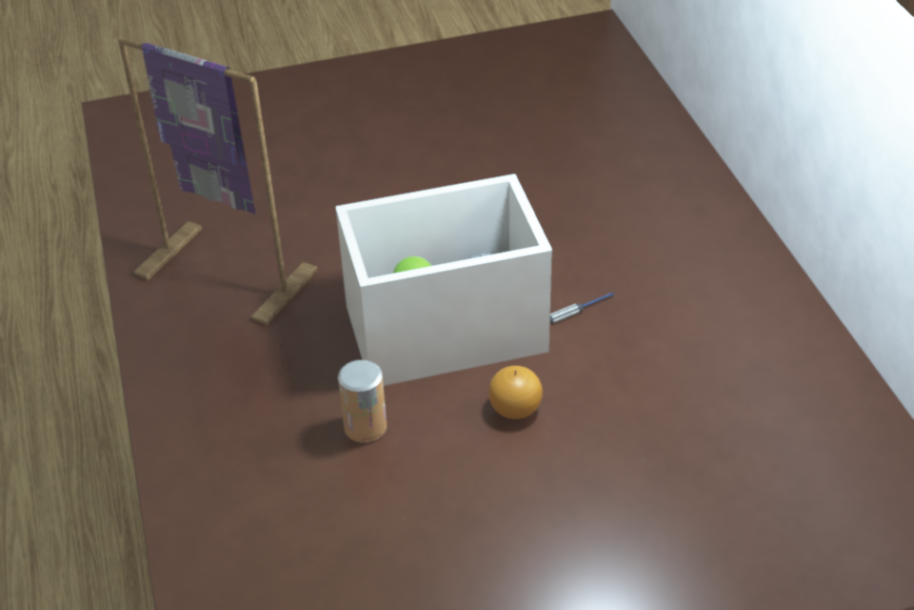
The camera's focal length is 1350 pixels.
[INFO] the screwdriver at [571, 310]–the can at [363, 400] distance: 0.44 meters
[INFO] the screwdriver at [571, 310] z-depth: 2.27 meters
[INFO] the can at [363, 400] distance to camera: 2.02 meters
